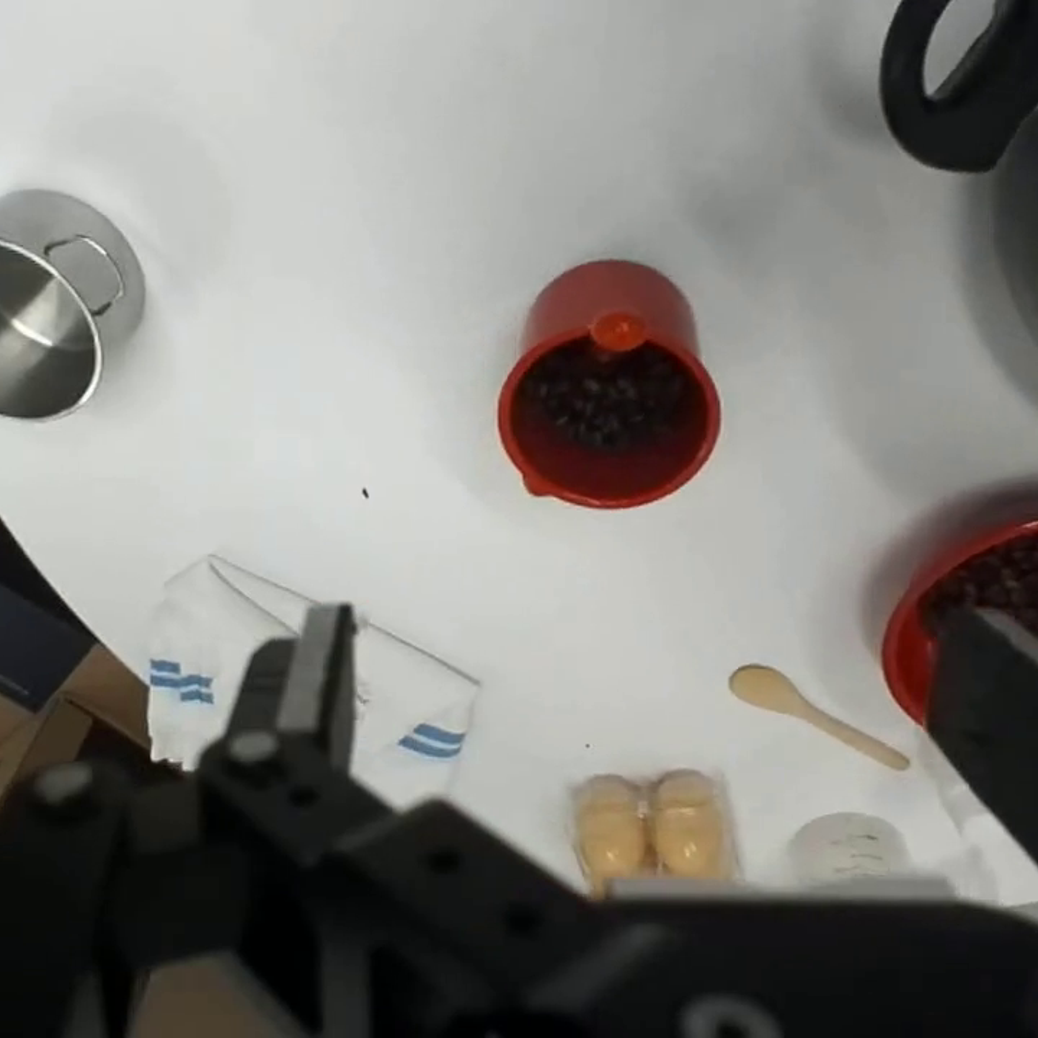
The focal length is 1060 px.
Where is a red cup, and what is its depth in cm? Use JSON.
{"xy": [614, 307], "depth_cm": 42.4}
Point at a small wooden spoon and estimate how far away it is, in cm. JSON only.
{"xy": [761, 686], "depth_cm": 63.9}
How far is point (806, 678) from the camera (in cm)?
63.2
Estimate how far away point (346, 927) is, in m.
0.095
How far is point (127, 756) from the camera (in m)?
1.123
